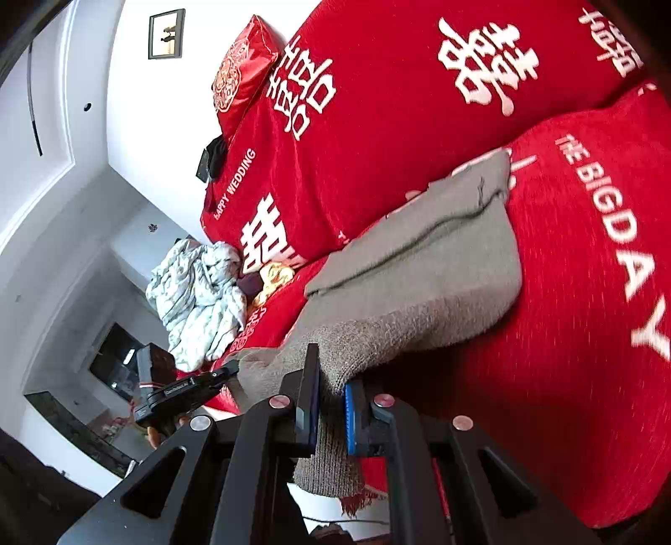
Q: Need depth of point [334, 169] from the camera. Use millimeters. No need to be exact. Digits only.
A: 583
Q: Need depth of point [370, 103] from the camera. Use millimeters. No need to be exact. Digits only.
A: 428
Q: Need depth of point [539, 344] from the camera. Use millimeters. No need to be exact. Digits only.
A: 124
